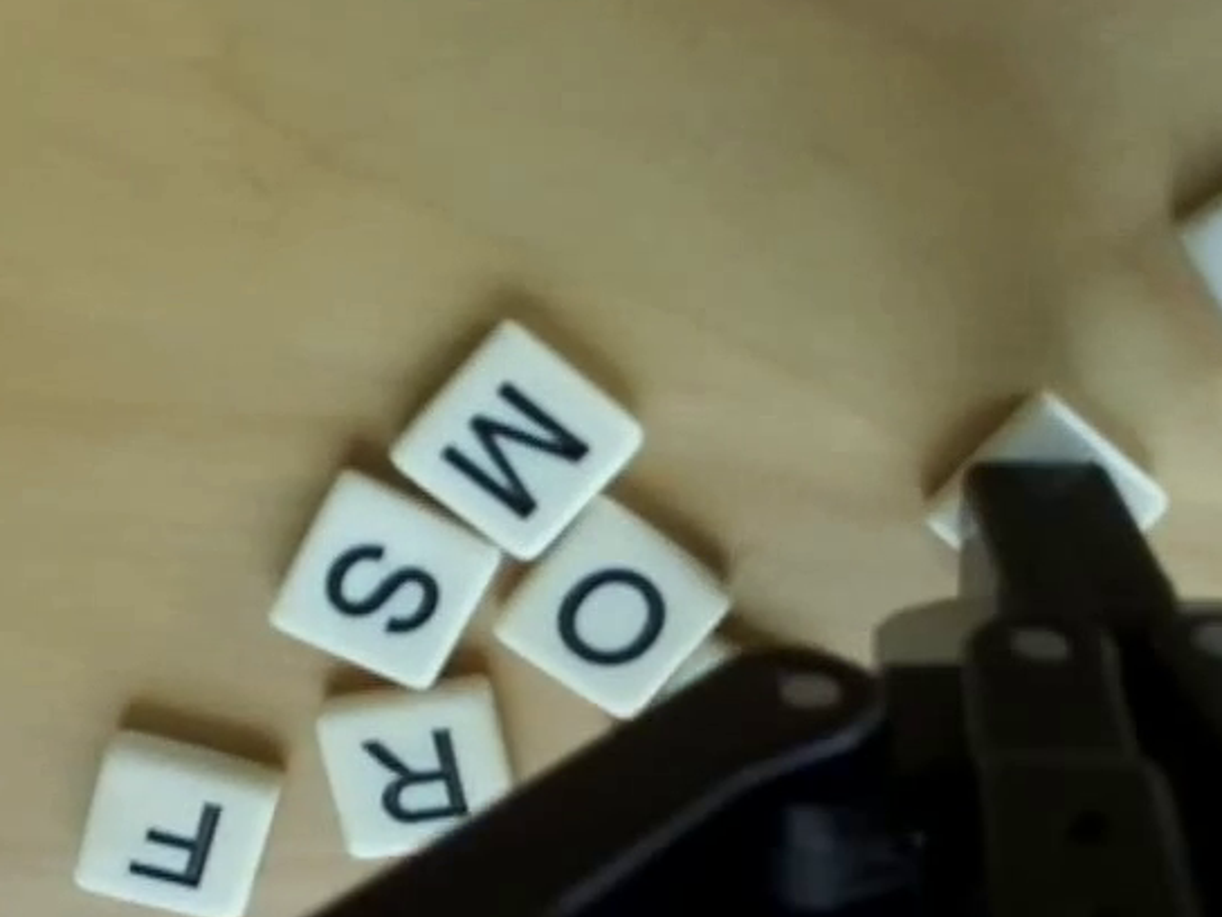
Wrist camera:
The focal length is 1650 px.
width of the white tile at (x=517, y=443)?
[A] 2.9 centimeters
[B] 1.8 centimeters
[B] 1.8 centimeters
